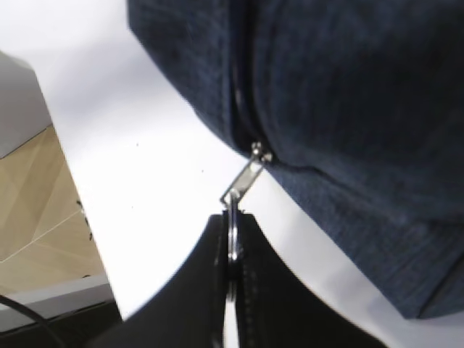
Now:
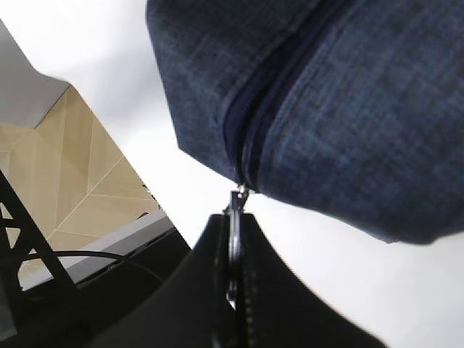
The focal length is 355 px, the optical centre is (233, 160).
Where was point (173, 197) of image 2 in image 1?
[108, 224]
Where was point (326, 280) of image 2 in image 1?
out of view
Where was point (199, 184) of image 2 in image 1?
[148, 211]
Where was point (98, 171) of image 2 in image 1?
[51, 218]
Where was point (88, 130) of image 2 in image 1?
[56, 172]
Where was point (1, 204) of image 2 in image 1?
out of view
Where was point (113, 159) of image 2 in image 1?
[72, 209]
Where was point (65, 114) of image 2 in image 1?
[37, 152]
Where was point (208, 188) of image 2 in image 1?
[159, 219]
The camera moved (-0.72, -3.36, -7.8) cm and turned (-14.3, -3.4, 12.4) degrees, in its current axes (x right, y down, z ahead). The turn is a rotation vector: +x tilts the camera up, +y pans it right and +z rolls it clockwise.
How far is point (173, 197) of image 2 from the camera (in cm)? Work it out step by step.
Match in image 1: (108, 224)
Lens distortion: small
With the camera's turn undone = (108, 224) rotated by (14.3, 3.4, -12.4) degrees = (140, 157)
Shift in y = 157 - 197 = -40 px
Pixels from centre = 157 - 160 = -3 px
Depth = (focal length × move down - pixels from centre × move ahead) / shift = (355 × (-3.36) - (-3) × (-7.8)) / (-40) = (-1192.8 - 23.4) / (-40) = -1216.2 / (-40) = 30.4 cm
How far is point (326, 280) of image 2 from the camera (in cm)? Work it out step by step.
Match in image 1: out of view, so can't triangulate
Estimated depth ≈ 24.9 cm
